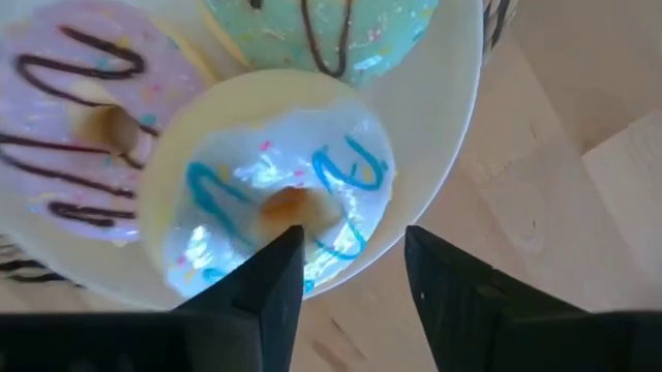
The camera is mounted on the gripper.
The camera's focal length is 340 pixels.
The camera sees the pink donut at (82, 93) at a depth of 4.1 inches.
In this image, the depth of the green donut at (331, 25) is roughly 3.9 inches.
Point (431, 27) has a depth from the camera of 4.2 inches.
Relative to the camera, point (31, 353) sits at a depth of 1.4 inches.
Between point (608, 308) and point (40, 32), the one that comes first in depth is point (40, 32).
